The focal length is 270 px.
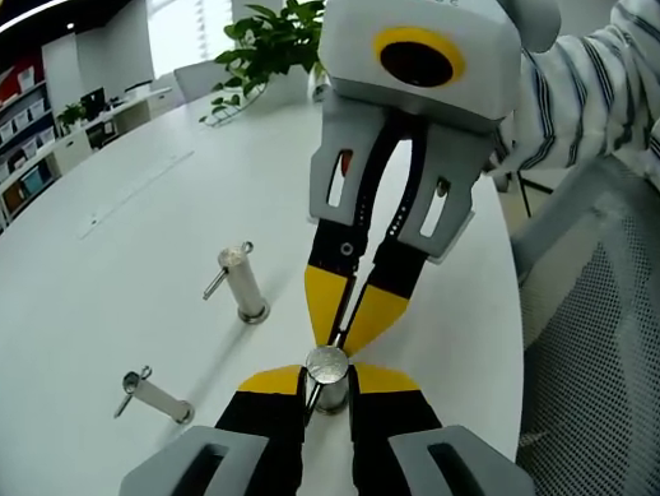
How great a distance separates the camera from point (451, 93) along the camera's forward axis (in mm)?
75

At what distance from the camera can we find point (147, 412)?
0.138 m

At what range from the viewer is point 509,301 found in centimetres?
21.0

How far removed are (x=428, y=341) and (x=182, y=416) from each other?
187mm

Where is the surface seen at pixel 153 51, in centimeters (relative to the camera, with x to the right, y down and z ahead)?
(-255.1, -287.8, 250.4)

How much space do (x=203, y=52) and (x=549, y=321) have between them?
12.242 feet

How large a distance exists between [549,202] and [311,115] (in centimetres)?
57.3

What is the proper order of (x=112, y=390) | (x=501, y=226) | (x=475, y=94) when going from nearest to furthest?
(x=475, y=94) < (x=112, y=390) < (x=501, y=226)

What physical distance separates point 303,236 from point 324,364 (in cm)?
17.5

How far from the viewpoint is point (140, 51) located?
99.80 inches

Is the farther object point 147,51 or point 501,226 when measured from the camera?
point 147,51

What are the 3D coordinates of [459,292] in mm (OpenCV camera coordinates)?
(117, 40, 222)

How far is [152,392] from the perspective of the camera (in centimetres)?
11.0

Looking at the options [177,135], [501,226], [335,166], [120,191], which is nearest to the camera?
[335,166]

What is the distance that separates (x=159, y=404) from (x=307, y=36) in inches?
33.39

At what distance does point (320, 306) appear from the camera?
0.417 ft

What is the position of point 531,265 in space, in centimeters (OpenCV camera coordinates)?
(23.2, 2.0, 24.6)

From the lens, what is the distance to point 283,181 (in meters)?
0.367

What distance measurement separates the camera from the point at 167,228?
29.5 centimetres

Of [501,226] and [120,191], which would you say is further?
[120,191]

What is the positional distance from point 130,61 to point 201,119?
450.2 cm

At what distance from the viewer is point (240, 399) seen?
0.247 ft

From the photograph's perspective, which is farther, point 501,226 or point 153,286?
point 501,226
